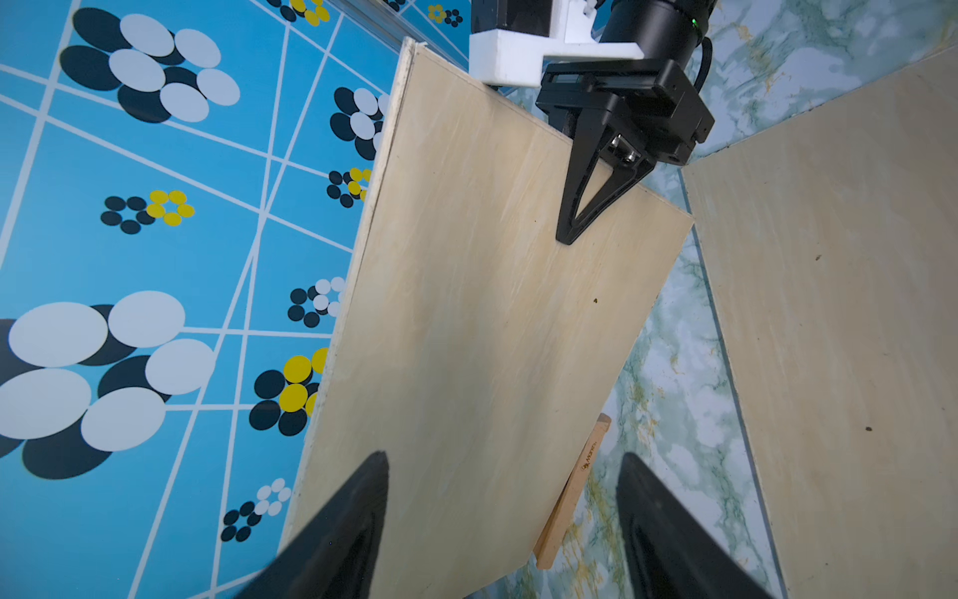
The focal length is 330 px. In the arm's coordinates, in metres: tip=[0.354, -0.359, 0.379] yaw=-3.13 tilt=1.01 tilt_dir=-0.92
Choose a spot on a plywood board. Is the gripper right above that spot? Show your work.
Plywood board: at (481, 311)
Going straight down, the gripper lands at: (735, 405)
Offset right in the image ~ -0.088 m
Offset up in the image ~ 0.067 m
Image right, in the arm's axes = (cos(yaw), sin(yaw)) = (cos(-3.13), sin(-3.13)) = (-1.000, -0.012)
Image up, in the arm's axes = (-sin(yaw), cos(yaw)) = (0.012, -1.000)
Move = offset right * image right + offset up * image up = -0.088 * (-1.000, -0.012) + 0.067 * (0.012, -1.000) = (0.089, -0.066) m
Goal = tip + move = (0.354, -0.359) + (0.089, -0.066) = (0.443, -0.425) m
Length of the move = sqrt(0.089**2 + (-0.066)**2) = 0.111 m
Lined up (within 0.02 m)? 0.111 >= 0.02, so no
